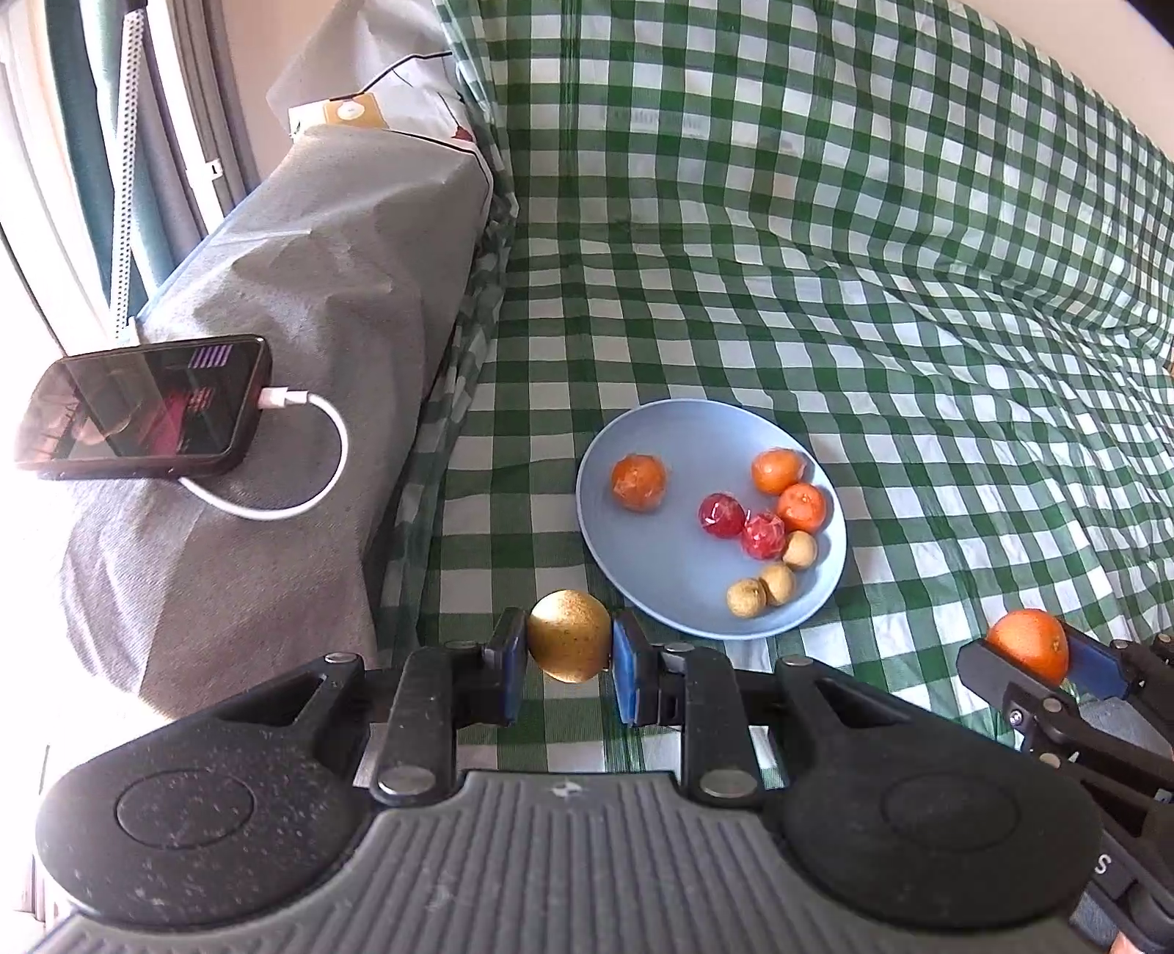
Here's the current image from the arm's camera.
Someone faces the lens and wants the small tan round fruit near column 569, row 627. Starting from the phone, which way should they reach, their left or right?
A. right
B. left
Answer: B
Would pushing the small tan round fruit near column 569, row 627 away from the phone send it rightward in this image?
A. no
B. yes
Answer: B
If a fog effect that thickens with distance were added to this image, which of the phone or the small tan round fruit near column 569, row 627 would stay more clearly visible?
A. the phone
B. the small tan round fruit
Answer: B
